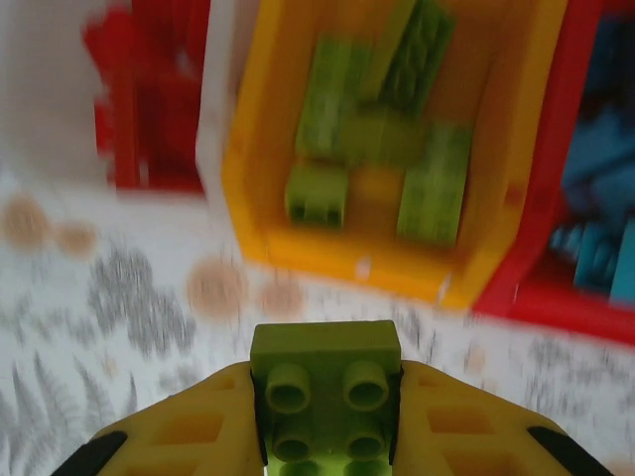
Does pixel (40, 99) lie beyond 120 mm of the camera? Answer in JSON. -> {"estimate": true}
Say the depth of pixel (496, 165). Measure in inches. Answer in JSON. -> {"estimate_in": 6.3}
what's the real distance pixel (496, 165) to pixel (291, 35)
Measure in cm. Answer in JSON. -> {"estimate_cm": 10.8}
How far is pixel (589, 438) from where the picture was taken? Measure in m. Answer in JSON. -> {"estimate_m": 0.215}
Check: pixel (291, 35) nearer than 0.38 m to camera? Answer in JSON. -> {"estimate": true}
